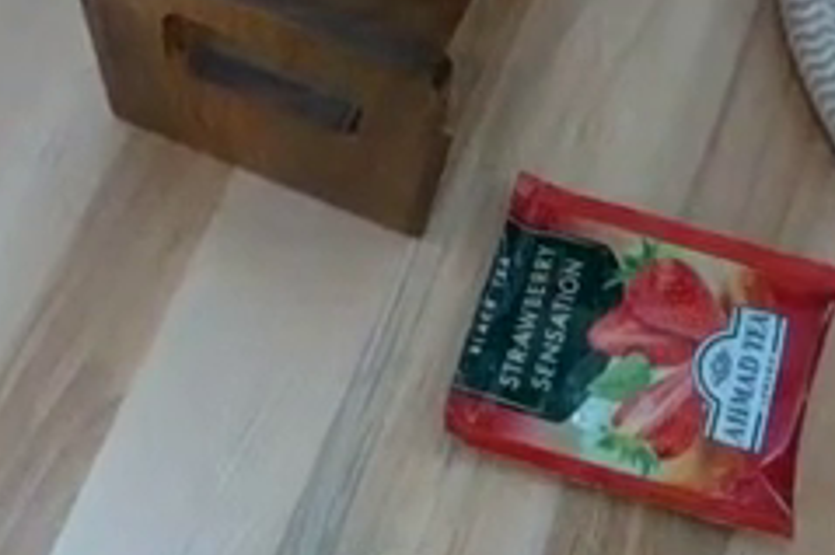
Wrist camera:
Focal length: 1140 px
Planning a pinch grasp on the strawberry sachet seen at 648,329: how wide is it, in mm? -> 71 mm
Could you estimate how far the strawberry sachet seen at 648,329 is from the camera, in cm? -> 24.5 cm
